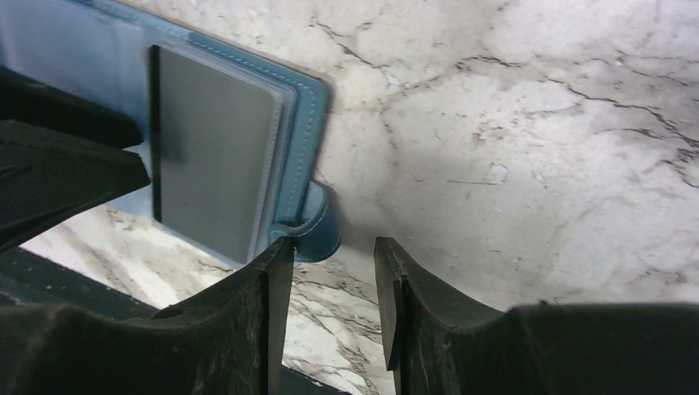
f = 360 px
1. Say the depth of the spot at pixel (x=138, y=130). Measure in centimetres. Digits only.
15.3
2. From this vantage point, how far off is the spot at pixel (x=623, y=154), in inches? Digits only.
4.3
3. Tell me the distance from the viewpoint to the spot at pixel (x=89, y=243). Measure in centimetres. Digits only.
22.7
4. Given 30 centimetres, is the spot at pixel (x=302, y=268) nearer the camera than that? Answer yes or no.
Yes
